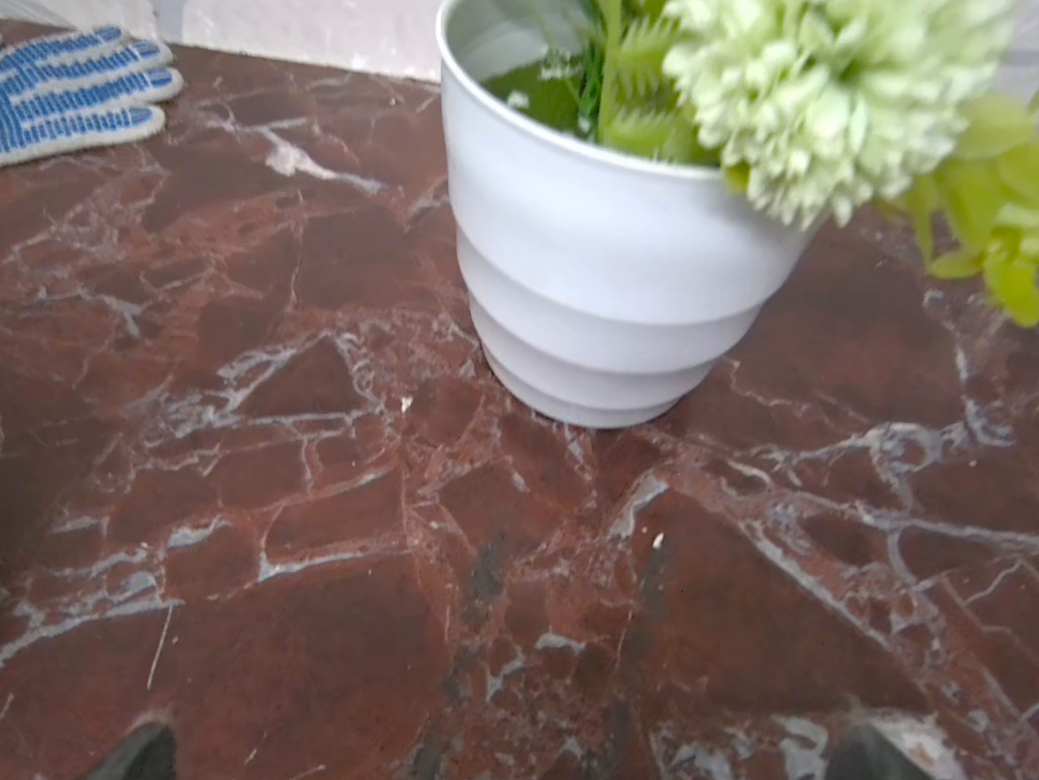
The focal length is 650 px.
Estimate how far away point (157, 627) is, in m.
0.191
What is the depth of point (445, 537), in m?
0.217
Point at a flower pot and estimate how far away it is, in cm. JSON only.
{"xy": [625, 265], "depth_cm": 17.2}
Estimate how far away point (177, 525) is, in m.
0.211
